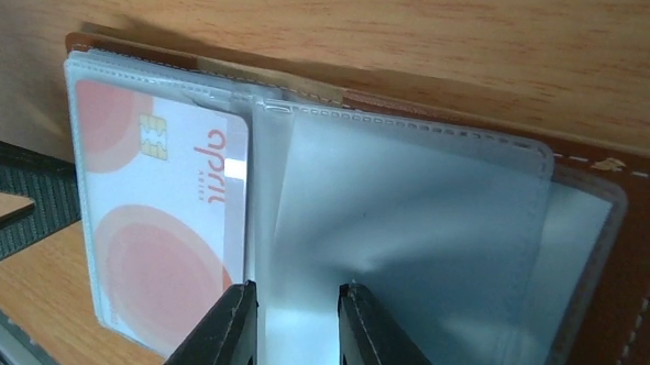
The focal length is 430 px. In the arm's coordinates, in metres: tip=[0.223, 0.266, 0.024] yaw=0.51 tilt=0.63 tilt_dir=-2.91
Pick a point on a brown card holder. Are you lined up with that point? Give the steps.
Brown card holder: at (609, 357)
Where the gripper would land, going straight down: (311, 294)
Gap right in the picture ≈ 0.056 m
Gap up in the picture ≈ 0.004 m
Picture right, in the arm's axes = (cos(yaw), sin(yaw)) = (cos(0.51), sin(0.51)) = (0.873, 0.488)
Picture up, in the arm's axes = (-sin(yaw), cos(yaw)) = (-0.488, 0.873)
Move = gap right × picture right + gap up × picture up = 0.056 × (0.873, 0.488) + 0.004 × (-0.488, 0.873) = (0.047, 0.031) m
Goal = tip + move = (0.223, 0.266) + (0.047, 0.031) = (0.270, 0.297) m
Length of the move = √(0.047² + 0.031²) = 0.056 m
Lined up (within 0.02 m)? 0.056 ≥ 0.02, so no
